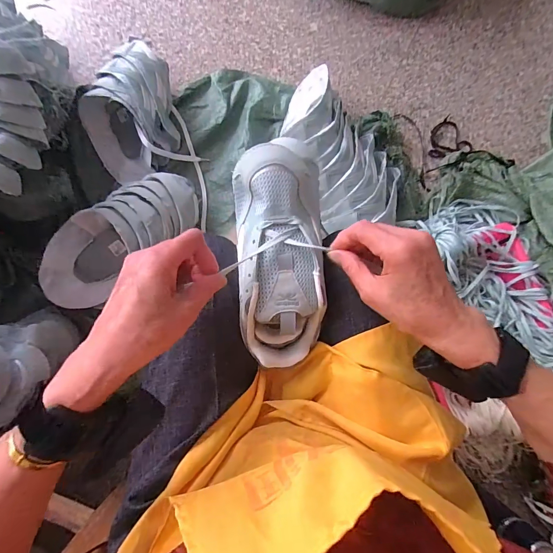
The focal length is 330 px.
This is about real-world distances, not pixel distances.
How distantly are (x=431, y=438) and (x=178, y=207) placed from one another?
601mm

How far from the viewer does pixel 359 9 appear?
0.873 meters

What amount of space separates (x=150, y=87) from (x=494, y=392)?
2.617 ft

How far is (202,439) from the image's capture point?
1.099ft

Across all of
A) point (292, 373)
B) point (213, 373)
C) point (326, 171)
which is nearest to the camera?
point (213, 373)

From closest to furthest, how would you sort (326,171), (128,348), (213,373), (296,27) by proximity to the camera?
(128,348)
(213,373)
(326,171)
(296,27)

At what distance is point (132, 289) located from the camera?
248 mm

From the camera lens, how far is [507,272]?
26.71 inches

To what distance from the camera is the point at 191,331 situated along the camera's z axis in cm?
35.6

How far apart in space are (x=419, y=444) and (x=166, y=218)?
0.591 metres

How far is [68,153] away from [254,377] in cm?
71.6

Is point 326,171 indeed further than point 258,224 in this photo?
Yes

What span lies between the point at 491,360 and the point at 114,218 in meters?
0.619

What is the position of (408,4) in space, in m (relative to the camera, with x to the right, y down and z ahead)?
(0.333, -0.685, 0.833)

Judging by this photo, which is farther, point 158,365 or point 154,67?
point 154,67

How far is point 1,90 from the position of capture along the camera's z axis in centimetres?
49.9

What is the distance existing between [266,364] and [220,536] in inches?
6.53

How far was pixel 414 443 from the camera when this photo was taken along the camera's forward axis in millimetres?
332

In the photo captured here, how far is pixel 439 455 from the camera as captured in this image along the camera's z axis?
326 millimetres

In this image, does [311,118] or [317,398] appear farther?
[311,118]

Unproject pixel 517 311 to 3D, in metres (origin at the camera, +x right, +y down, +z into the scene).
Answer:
(0.496, 0.072, 0.681)

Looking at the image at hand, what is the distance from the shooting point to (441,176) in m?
0.790

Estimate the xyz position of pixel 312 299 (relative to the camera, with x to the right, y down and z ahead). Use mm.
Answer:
(39, 25, 359)
